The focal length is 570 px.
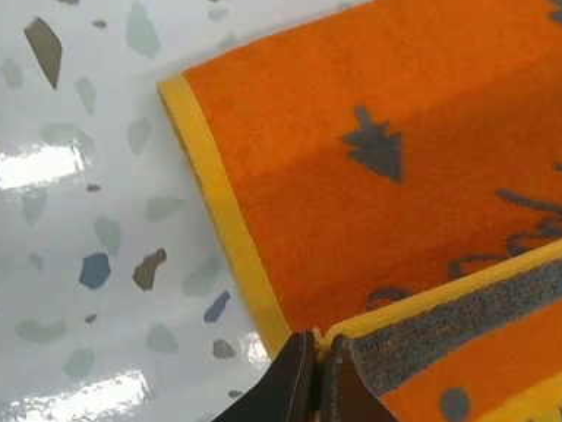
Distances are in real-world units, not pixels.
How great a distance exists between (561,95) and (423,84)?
0.213 ft

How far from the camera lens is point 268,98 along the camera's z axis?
0.821ft

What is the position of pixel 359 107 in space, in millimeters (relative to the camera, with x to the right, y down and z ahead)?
(35, -46, 256)

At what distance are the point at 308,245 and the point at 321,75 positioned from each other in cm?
7.5

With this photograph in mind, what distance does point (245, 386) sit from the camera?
0.264 meters

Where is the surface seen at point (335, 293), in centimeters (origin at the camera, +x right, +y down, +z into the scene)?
(2.2, 3.3, 22.8)

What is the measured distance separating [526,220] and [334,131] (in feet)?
0.298

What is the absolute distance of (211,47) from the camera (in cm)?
25.5

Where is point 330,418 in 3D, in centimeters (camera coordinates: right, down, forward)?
(0.8, 3.3, 8.8)

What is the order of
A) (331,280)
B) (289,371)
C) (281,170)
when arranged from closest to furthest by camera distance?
(289,371) → (331,280) → (281,170)

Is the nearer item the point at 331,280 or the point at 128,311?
the point at 331,280

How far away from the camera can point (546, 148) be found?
0.790ft

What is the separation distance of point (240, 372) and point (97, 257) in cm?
8.1

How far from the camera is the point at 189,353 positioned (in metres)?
0.259

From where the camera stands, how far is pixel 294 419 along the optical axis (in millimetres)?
88

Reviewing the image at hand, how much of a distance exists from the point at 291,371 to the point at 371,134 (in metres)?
0.162

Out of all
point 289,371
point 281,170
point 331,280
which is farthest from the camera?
point 281,170

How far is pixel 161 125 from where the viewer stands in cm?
25.4

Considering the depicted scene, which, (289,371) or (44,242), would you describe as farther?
(44,242)

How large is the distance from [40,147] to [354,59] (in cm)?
13.7

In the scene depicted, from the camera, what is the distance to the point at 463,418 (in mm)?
278

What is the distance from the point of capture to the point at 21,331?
9.80 inches
